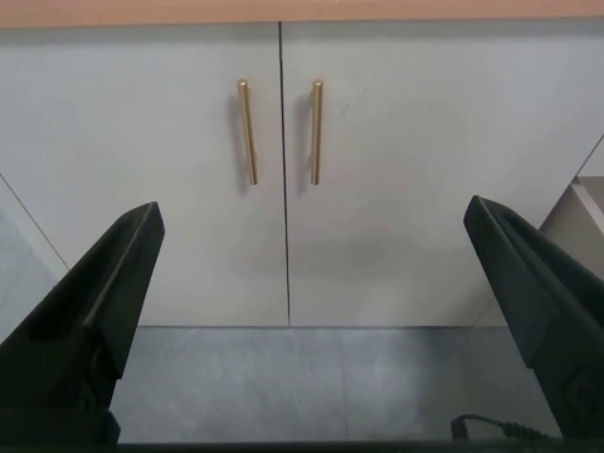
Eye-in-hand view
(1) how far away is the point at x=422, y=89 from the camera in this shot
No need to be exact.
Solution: roughly 45 centimeters
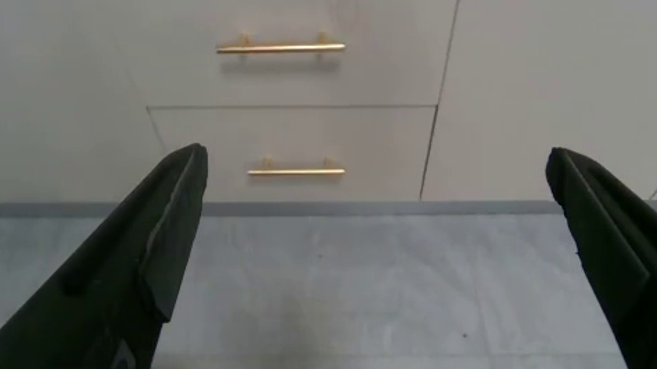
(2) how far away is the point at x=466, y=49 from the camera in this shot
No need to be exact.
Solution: roughly 55 centimeters
